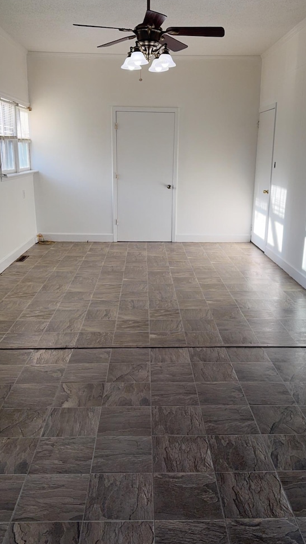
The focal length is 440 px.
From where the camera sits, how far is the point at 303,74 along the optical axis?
4.83m

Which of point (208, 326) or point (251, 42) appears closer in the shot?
point (208, 326)

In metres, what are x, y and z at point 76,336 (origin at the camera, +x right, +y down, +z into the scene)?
(-0.60, 0.50, 3.48)

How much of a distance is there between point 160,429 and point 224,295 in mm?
2364

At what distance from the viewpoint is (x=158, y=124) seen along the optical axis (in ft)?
22.0

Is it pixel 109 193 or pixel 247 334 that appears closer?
pixel 247 334

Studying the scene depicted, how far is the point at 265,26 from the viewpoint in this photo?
4.95 metres

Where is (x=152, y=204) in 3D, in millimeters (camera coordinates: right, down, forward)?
(-3, -1068, 6995)

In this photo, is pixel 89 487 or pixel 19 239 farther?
pixel 19 239

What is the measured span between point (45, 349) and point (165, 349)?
34.6 inches

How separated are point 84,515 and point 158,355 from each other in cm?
147

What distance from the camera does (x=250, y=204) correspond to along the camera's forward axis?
704 cm

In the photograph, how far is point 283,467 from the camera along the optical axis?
6.70ft

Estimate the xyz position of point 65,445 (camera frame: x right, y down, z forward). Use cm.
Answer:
(-43, 85, 219)

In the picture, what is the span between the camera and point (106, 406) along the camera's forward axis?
2.53 m

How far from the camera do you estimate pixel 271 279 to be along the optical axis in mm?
5086

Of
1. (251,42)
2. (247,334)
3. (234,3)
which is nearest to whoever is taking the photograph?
(247,334)

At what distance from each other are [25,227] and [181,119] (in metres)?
2.84

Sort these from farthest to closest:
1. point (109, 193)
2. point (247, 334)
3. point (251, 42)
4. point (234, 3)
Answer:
point (109, 193) → point (251, 42) → point (234, 3) → point (247, 334)

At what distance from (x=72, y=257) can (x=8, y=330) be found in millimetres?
2543

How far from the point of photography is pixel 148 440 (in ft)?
7.31

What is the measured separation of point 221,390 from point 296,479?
79cm

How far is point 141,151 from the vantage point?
679 centimetres
